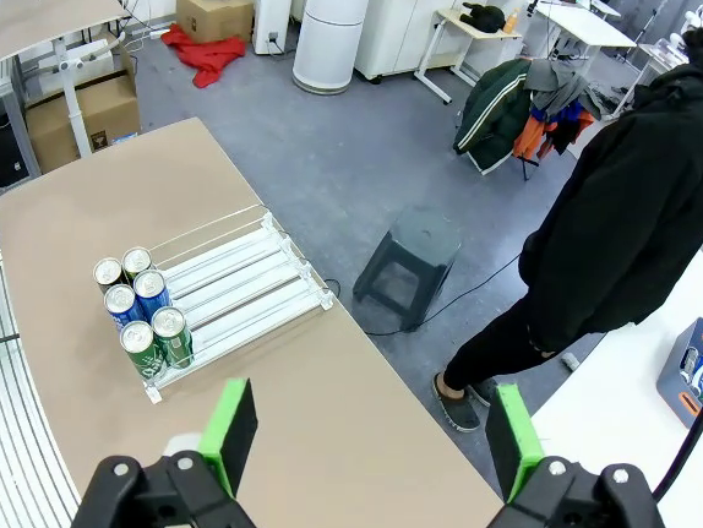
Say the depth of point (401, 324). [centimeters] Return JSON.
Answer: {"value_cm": 188.2}
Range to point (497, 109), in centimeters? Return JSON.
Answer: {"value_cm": 215.8}
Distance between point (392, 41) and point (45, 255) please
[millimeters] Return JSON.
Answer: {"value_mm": 2503}
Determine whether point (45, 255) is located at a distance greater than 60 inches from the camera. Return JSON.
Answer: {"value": false}
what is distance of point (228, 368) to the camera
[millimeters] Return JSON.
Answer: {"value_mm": 734}
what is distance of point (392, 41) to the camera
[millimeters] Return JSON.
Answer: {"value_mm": 2616}
